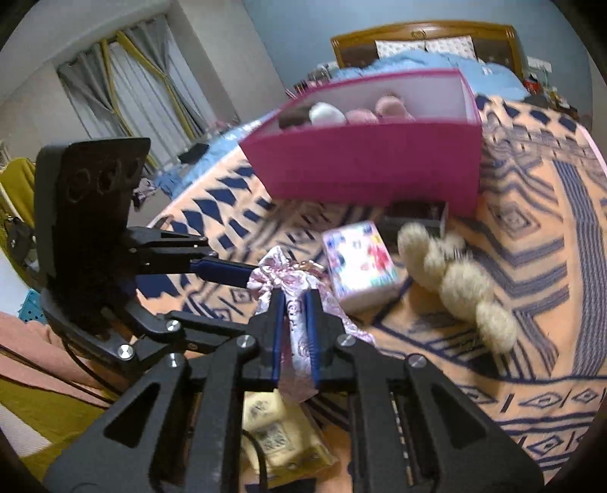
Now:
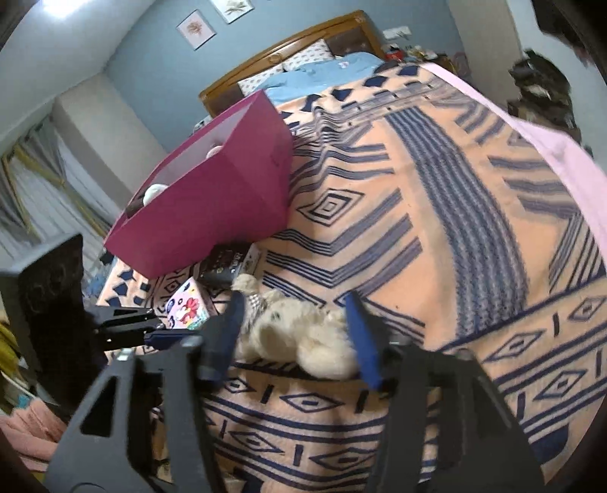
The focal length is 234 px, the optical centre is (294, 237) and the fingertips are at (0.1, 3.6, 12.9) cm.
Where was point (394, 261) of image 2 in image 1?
[552, 297]
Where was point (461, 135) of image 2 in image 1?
[601, 218]
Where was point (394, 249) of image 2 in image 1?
[554, 286]
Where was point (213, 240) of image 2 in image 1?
[394, 193]
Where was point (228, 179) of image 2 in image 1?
[460, 147]
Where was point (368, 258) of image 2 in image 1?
[538, 284]
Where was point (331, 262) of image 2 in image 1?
[514, 274]
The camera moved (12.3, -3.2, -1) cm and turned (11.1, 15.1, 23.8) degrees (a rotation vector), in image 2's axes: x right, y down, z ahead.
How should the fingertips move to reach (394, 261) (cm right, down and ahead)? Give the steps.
Same point in image 1: (552, 297)
Lens distortion: too large to triangulate
Estimated depth: about 15.8 cm
Right of the camera: about 7.3 cm
Down from the camera: about 1.7 cm
Offset = (right, down, depth) - fingertips = (7.3, 1.7, 15.8) - (0.1, 3.6, 12.9) = (7.2, -1.9, 2.9) cm
If I closed now, would that point be between the fingertips? no
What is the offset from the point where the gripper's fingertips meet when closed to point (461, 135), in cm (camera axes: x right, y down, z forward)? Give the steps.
Same point in image 1: (601, 218)
Lens distortion: too large to triangulate
Estimated depth: about 18.9 cm
Right of the camera: about 18.3 cm
Down from the camera: about -11.2 cm
Offset = (right, down, depth) - fingertips = (18.3, -11.2, 18.9) - (0.1, 3.6, 12.9) = (18.2, -14.8, 6.0) cm
If I closed now, would that point be between the fingertips? no
